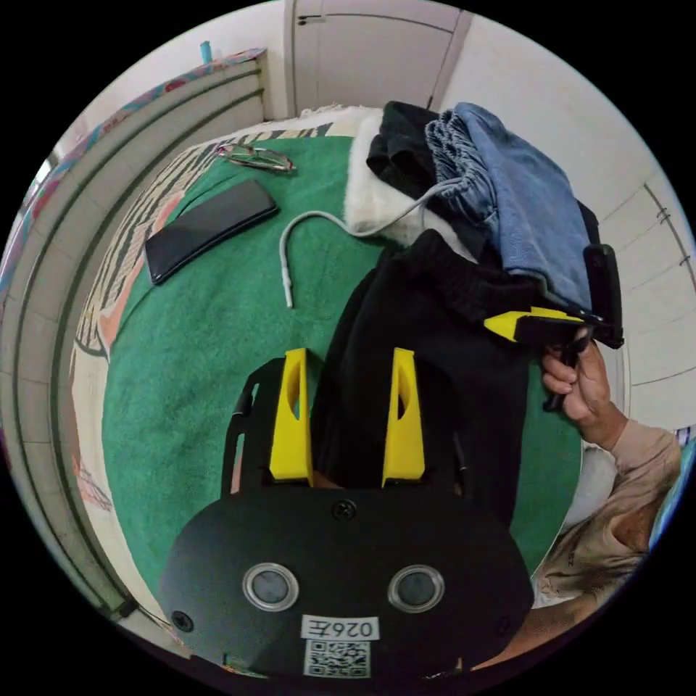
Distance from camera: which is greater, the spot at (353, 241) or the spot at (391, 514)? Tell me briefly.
The farther one is the spot at (353, 241).
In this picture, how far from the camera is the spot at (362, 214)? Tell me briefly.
The depth is 7.9 inches.
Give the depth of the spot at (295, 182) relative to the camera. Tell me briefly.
Looks like 9.3 inches.
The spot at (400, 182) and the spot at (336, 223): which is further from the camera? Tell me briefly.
I think the spot at (336, 223).
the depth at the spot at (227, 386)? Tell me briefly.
I'd say 7.2 inches.
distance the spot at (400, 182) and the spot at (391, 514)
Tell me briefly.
Straight line: 11.2 inches.
